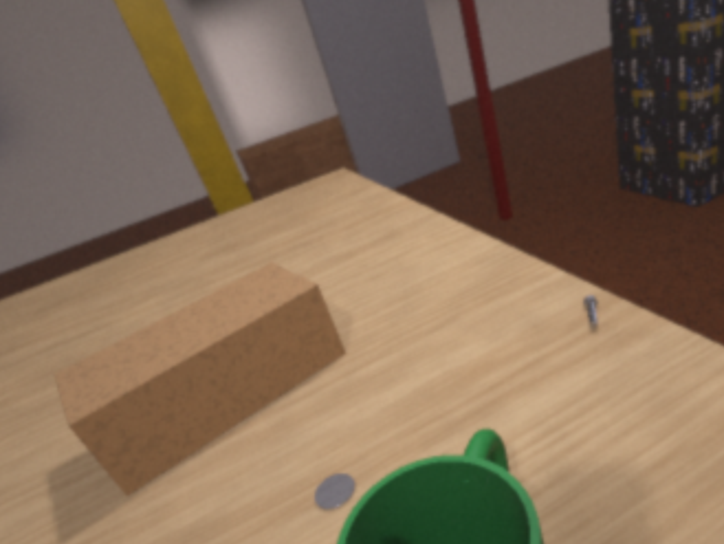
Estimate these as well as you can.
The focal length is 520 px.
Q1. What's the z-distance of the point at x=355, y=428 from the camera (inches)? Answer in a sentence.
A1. The point at x=355, y=428 has a depth from the camera of 13.4 inches.

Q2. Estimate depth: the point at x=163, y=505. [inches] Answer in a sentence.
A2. The camera is separated from the point at x=163, y=505 by 13.2 inches.

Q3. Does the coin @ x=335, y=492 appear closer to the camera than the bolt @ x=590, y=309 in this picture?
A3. yes

